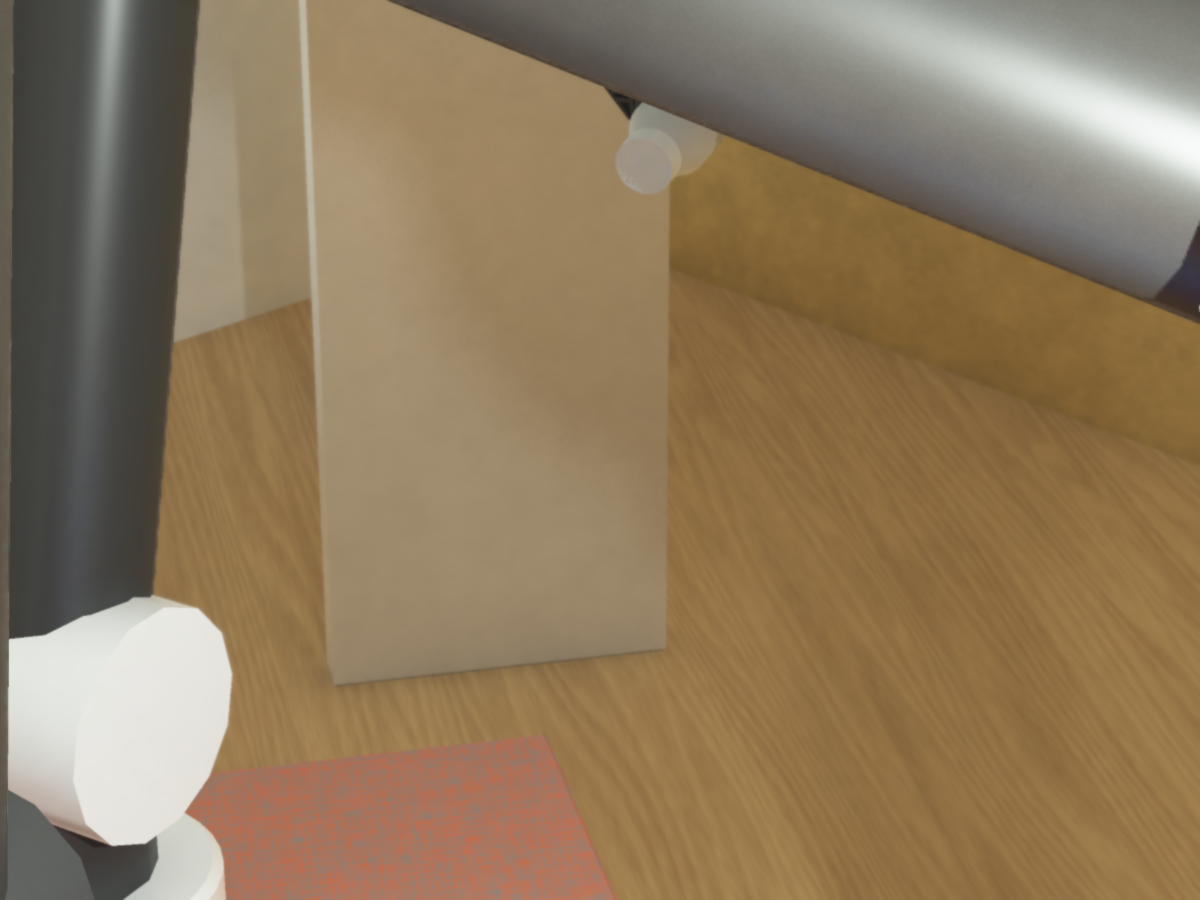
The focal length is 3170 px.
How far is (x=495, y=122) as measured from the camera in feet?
9.34

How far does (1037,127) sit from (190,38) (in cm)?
53.5

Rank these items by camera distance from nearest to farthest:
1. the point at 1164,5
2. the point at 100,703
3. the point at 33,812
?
the point at 1164,5, the point at 33,812, the point at 100,703

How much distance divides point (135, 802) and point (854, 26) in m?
0.61

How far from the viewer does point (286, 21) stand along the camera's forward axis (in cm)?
380.4

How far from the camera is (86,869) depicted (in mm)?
1257

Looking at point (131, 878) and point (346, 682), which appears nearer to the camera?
point (131, 878)

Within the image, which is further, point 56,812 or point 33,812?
point 56,812

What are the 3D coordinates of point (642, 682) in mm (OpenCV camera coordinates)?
(41, 224, 3056)

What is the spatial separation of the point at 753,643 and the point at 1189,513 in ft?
1.84

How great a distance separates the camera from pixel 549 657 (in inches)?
121.46

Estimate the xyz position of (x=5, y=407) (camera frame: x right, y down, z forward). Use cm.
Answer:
(-16.4, -1.2, 87.8)

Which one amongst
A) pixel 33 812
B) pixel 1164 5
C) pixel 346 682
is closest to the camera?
pixel 1164 5

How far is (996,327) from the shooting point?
3.67 m

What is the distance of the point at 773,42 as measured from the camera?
0.73 meters

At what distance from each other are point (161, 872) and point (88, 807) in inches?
3.47

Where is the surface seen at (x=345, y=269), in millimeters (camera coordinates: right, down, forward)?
(-230, -163, 2873)

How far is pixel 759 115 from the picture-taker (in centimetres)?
74.8

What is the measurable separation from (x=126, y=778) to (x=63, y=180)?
0.23m

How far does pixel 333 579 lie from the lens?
2998 mm

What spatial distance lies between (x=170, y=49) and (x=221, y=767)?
1797 mm

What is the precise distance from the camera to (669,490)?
3.45 m
